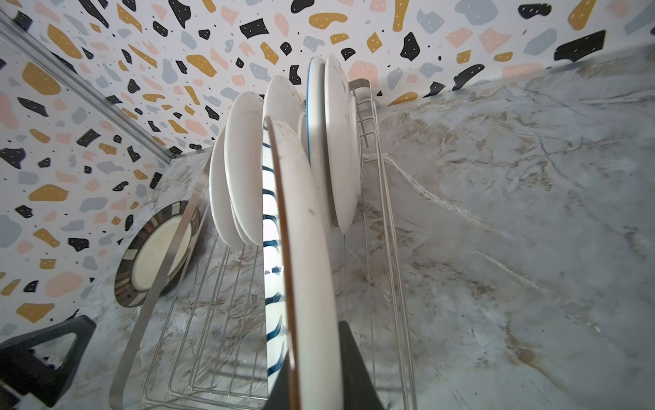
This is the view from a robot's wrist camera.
Quick sanity check: the surface at [104, 323] more than 800 millimetres out from the camera?
no
Checking: how far is the surface at [93, 15] from my camera right now? Give it in mm.
Its depth is about 464 millimetres.
From the camera, how far is the surface at [238, 72]? Give it in mm.
Maybe 511 millimetres.
Work out how far the surface at [424, 294] is from the camera's viewpoint. Give it in mm.
It's about 272 millimetres away.
depth from camera for the surface at [558, 275]
Give it in mm.
The surface at [558, 275] sits about 234 millimetres away.
Depth reading at the surface at [574, 70]? Give it in mm.
That's 346 millimetres.
what is distance of the surface at [252, 271] to the camera
Give it in mm.
I'd estimate 392 millimetres.
